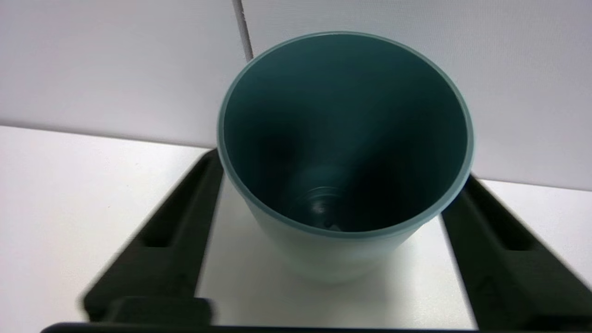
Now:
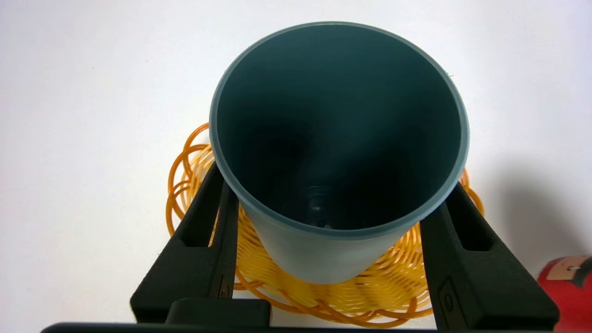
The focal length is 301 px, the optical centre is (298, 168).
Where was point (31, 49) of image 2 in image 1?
out of view
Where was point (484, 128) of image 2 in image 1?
out of view
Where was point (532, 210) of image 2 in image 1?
out of view
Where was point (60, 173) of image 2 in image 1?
out of view
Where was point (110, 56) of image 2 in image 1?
out of view
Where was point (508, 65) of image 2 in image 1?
out of view
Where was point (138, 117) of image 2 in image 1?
out of view
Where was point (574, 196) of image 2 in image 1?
out of view
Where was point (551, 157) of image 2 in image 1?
out of view
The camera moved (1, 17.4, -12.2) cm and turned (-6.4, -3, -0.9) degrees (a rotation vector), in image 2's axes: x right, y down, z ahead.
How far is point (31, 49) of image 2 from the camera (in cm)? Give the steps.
In image 1: out of view, so can't triangulate
Depth ≈ 32.4 cm
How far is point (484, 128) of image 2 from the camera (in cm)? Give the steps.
In image 1: out of view, so can't triangulate
Depth ≈ 24.3 cm
